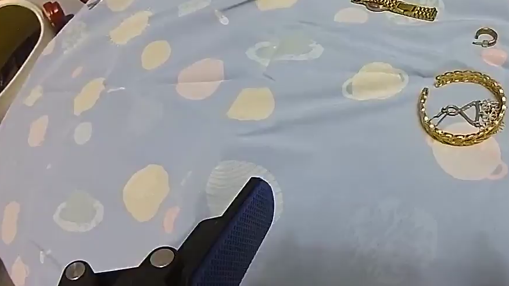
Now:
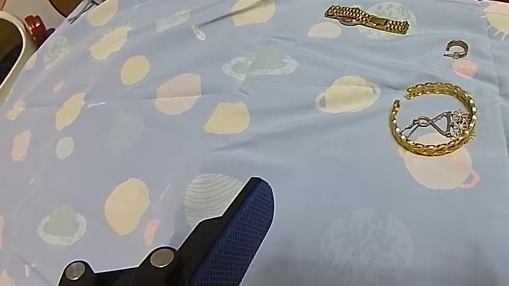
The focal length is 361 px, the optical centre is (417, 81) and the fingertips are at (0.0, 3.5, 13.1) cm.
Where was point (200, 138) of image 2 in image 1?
[222, 124]
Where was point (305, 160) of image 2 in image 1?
[330, 147]
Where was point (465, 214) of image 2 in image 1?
[492, 206]
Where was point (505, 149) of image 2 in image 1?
out of view
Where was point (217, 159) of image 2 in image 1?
[240, 146]
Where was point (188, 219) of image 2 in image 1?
[208, 207]
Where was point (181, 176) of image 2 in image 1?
[202, 162]
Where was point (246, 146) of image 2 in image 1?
[270, 132]
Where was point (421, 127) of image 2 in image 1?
[449, 116]
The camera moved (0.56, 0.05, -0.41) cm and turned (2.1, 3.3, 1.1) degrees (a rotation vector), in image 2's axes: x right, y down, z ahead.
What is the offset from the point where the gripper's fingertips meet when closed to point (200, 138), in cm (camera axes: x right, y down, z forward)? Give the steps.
In image 1: (222, 124)
Lens distortion: too large to triangulate
Estimated depth ≈ 20.2 cm
Right of the camera ≈ -14.1 cm
Down from the camera ≈ 3.7 cm
From the fingertips = (right, down, depth) - fingertips = (-14.1, 3.7, 20.2) - (0.0, 3.5, 13.1) = (-14.1, 0.2, 7.1) cm
If I closed now, would that point be between the fingertips? no
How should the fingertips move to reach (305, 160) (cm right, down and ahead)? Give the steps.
In image 1: (330, 147)
Lens distortion: small
Corrected for the turn = (330, 147) rotated by (-2.1, -3.3, -1.1) degrees = (308, 164)
Shift in y = 164 - 160 = 4 px, too small to triangulate
Estimated depth ≈ 21.4 cm
Right of the camera ≈ -7.0 cm
Down from the camera ≈ 4.9 cm
From the fingertips = (right, down, depth) - fingertips = (-7.0, 4.9, 21.4) - (0.0, 3.5, 13.1) = (-7.0, 1.4, 8.3) cm
If I closed now, would that point be between the fingertips? no
